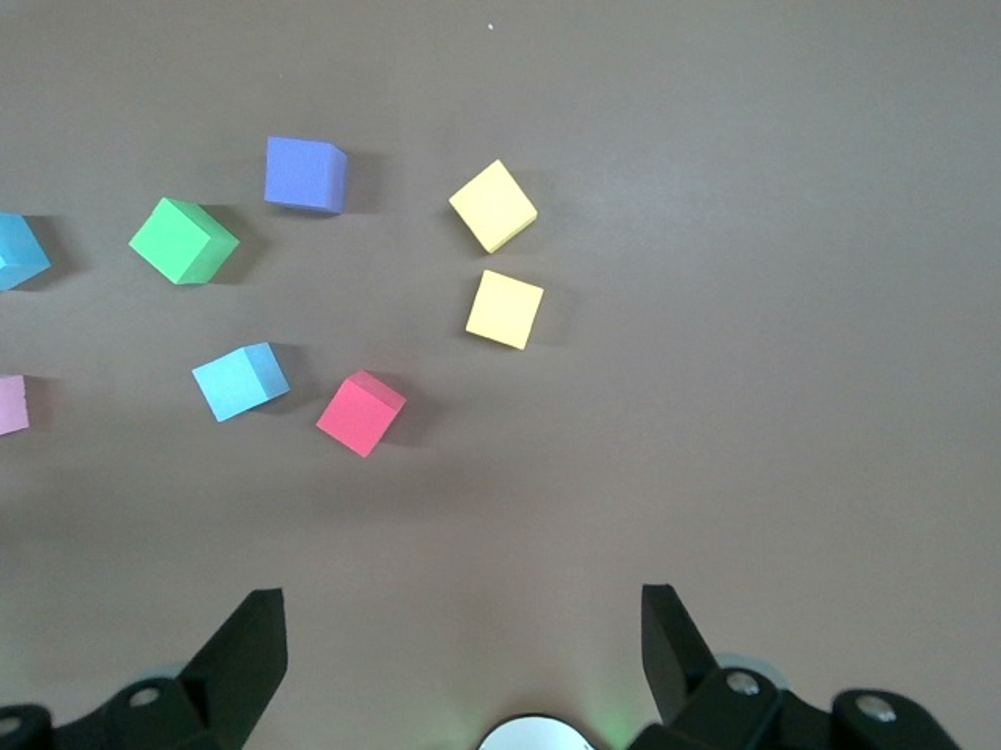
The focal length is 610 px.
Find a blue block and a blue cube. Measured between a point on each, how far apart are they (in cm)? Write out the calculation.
Blue block: at (307, 171), depth ≈ 57.5 cm
Blue cube: at (244, 378), depth ≈ 60.3 cm
Offset in the image plane ≈ 21.1 cm
Depth offset = 60.3 - 57.5 = 2.8 cm
Distance = √(offset in the image plane² + depth offset²) = √(21.1² + 2.8²) = 21.3 cm
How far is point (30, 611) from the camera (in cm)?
71.9
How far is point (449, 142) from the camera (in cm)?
62.3
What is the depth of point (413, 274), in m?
0.65
